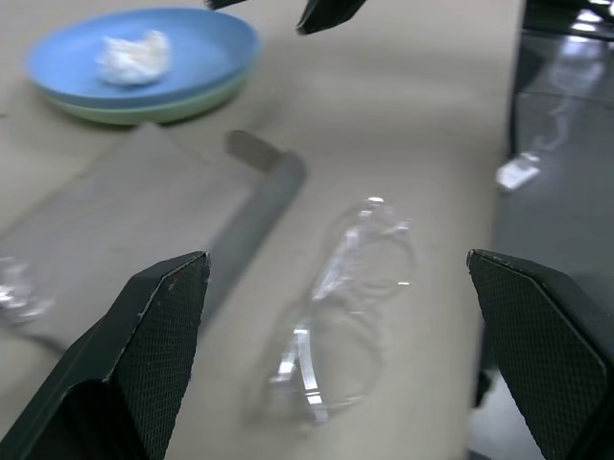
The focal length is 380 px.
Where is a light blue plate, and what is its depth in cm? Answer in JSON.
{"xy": [216, 45], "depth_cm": 36.5}
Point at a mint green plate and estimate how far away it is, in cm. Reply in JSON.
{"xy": [203, 103], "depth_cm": 28.9}
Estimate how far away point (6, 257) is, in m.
0.19
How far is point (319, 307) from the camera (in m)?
0.20
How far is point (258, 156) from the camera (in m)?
0.24
